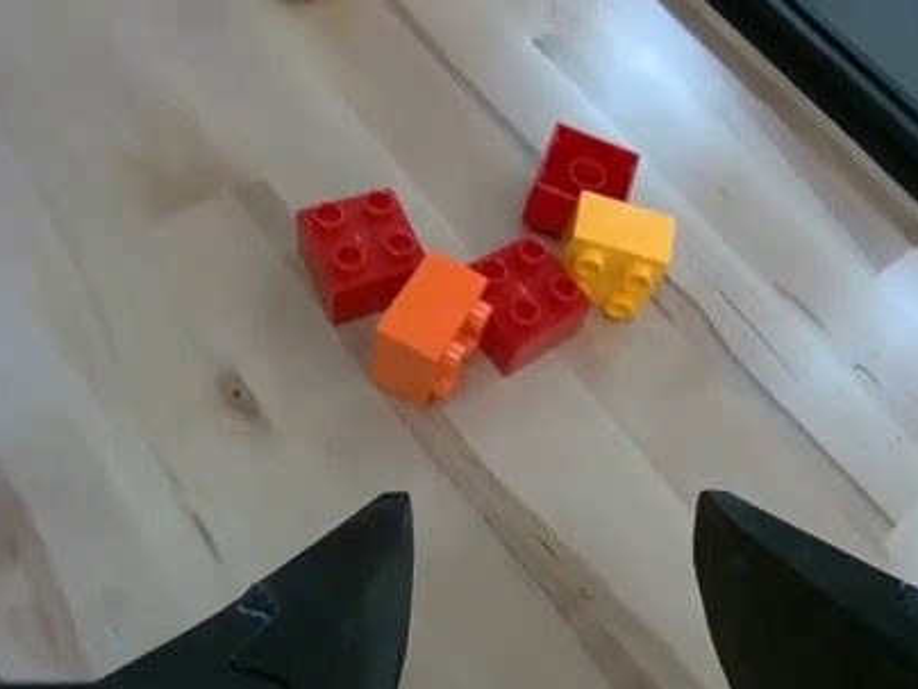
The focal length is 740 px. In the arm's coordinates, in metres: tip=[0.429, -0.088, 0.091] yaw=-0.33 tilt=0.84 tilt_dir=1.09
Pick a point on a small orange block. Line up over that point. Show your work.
Small orange block: at (437, 317)
Spot straight below the gripper: (479, 642)
Error right in the picture ≈ -0.017 m
Error up in the picture ≈ 0.081 m
Picture right, in the arm's axes = (cos(yaw), sin(yaw)) = (cos(-0.33), sin(-0.33)) = (0.946, -0.324)
Picture up, in the arm's axes = (-sin(yaw), cos(yaw)) = (0.324, 0.946)
Move = error right * picture right + error up * picture up = -0.017 * (0.946, -0.324) + 0.081 * (0.324, 0.946) = (0.010, 0.082) m
New position = tip + move = (0.429, -0.088) + (0.010, 0.082) = (0.439, -0.006) m
Distance to move = sqrt(0.010^2 + 0.082^2) = 0.083 m
Lined up to begin with (within 0.02 m)? 0.083 >= 0.02, so no
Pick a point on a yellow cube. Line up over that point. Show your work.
Yellow cube: at (623, 235)
Spot straight below the gripper: (479, 642)
Error right in the picture ≈ 0.039 m
Error up in the picture ≈ 0.117 m
Picture right, in the arm's axes = (cos(yaw), sin(yaw)) = (cos(-0.33), sin(-0.33)) = (0.946, -0.324)
Picture up, in the arm's axes = (-sin(yaw), cos(yaw)) = (0.324, 0.946)
Move = error right * picture right + error up * picture up = 0.039 * (0.946, -0.324) + 0.117 * (0.324, 0.946) = (0.075, 0.098) m
New position = tip + move = (0.429, -0.088) + (0.075, 0.098) = (0.504, 0.010) m
Distance to move = sqrt(0.075^2 + 0.098^2) = 0.123 m
Lined up to begin with (within 0.02 m)? 0.123 >= 0.02, so no
